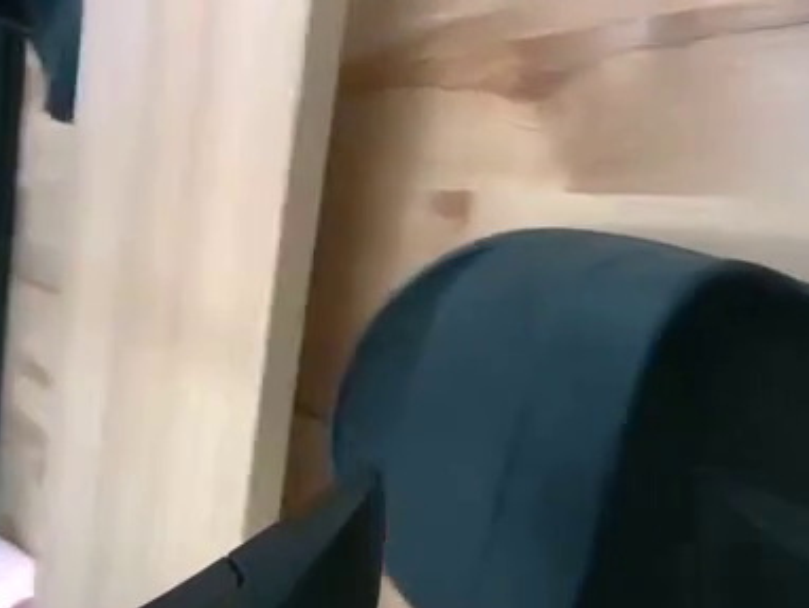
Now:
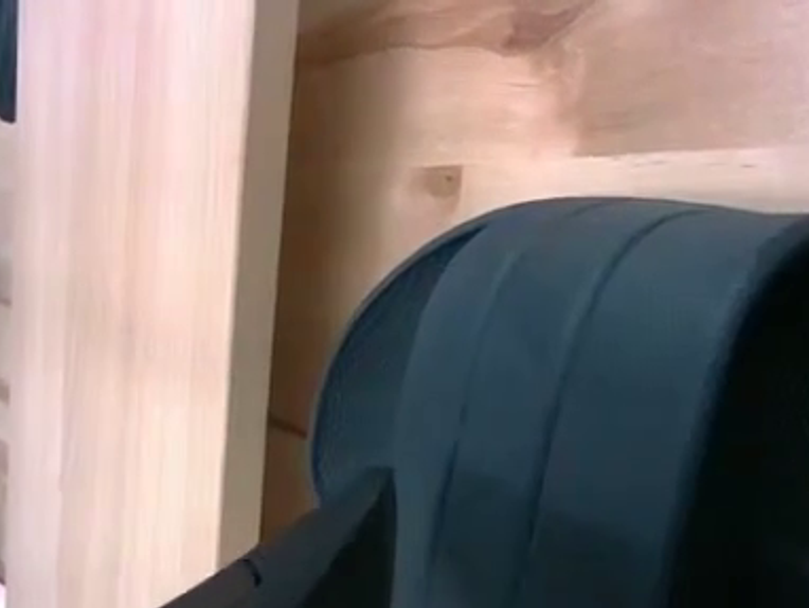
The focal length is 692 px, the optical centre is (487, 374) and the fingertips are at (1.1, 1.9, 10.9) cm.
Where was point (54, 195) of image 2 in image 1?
[109, 193]
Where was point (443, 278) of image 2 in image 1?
[450, 290]
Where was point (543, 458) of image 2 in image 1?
[513, 448]
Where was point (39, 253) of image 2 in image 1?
[91, 243]
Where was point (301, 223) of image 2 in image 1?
[331, 230]
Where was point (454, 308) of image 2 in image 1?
[456, 316]
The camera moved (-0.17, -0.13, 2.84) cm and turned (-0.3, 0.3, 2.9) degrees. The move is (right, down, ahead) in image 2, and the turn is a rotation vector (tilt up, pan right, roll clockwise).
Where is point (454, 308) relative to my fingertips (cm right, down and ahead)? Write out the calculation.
Match in image 1: (456, 316)
Lens distortion: small
With the camera's turn undone = (456, 316) rotated by (0.3, -0.3, -2.9) degrees = (449, 314)
Disparity in y = 314 - 308 = 6 px, too small to triangulate
Estimated depth: about 11.1 cm
Right of the camera = (x - centre x) * depth / focal length = (454 - 487) * 11.1 / 692 = -0.5 cm
Down from the camera = (y - centre y) * depth / focal length = (308 - 374) * 11.1 / 692 = -1.1 cm
Offset = (right, down, depth) - fingertips = (-0.5, -1.1, 11.1) - (1.1, 1.9, 10.9) = (-1.6, -3.0, 0.2) cm
Would the fingertips close on that exact spot? no
